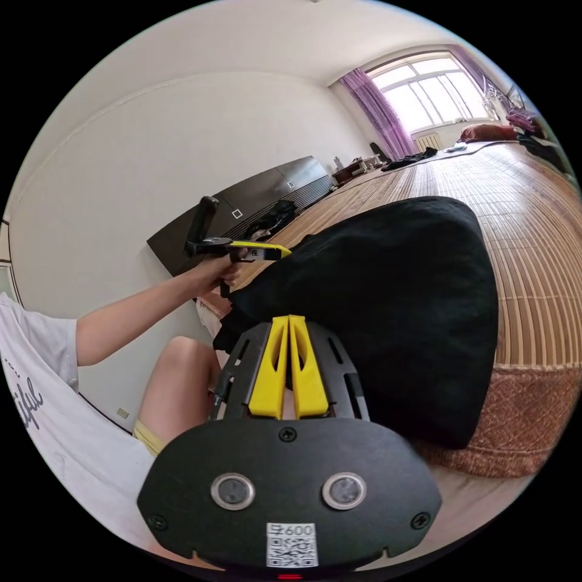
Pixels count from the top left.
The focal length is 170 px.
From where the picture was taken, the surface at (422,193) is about 0.4 meters away.
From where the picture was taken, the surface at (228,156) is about 1.5 meters away.
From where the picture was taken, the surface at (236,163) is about 1.6 meters away.
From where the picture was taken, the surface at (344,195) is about 1.0 meters away.
